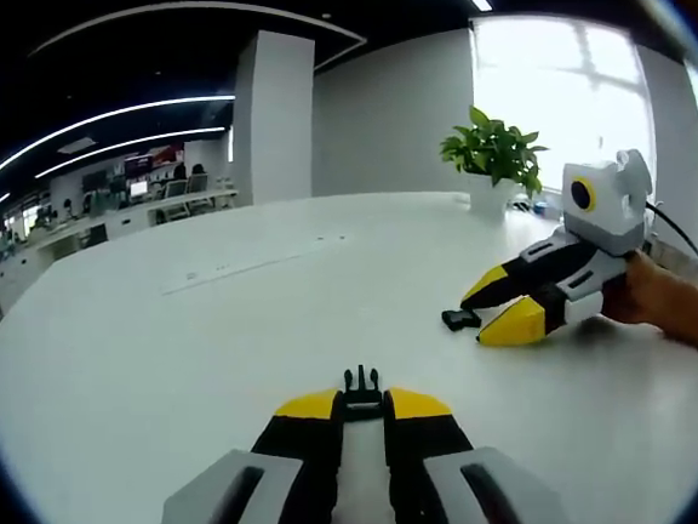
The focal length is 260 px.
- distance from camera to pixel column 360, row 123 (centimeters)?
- approx. 274 cm
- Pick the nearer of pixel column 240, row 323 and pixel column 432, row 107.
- pixel column 240, row 323
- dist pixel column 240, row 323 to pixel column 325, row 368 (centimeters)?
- approx. 8 cm
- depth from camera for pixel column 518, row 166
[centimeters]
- approx. 63 cm
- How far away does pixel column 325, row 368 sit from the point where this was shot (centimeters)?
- approx. 14 cm
